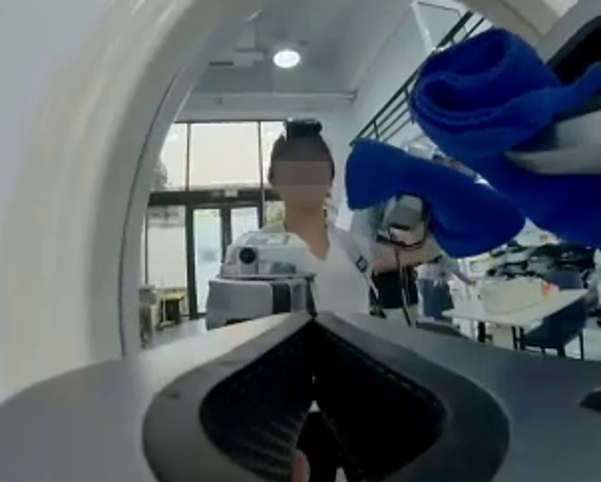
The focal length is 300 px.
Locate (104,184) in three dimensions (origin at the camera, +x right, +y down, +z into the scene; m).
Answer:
(-0.085, -0.021, 0.116)

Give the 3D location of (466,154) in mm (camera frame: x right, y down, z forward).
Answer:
(70, -34, 112)

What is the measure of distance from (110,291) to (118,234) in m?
0.027

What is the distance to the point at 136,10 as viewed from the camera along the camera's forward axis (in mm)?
116

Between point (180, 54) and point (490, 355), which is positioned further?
point (180, 54)

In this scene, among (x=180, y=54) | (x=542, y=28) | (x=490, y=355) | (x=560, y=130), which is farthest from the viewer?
(x=542, y=28)

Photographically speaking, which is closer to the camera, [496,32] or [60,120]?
[496,32]

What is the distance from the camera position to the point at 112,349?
127 mm

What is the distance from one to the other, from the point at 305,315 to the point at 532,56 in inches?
5.42

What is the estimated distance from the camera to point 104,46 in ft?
0.371

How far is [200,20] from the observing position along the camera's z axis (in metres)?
0.138

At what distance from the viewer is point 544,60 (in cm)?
10.5

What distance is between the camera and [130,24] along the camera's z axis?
0.115 meters

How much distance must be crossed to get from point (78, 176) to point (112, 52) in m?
0.064

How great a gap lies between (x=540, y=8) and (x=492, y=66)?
0.801 feet

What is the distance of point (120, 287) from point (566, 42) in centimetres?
24.9

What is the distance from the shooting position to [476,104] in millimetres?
98

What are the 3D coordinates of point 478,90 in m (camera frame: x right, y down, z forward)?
(0.069, -0.055, 0.094)

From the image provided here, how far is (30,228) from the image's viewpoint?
4.21 inches

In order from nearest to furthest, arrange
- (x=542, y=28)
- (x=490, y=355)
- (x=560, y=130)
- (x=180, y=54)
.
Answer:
(x=490, y=355) < (x=560, y=130) < (x=180, y=54) < (x=542, y=28)

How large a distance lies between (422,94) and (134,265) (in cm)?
16.5

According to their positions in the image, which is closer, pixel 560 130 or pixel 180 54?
pixel 560 130

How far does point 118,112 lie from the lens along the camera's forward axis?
11.5cm
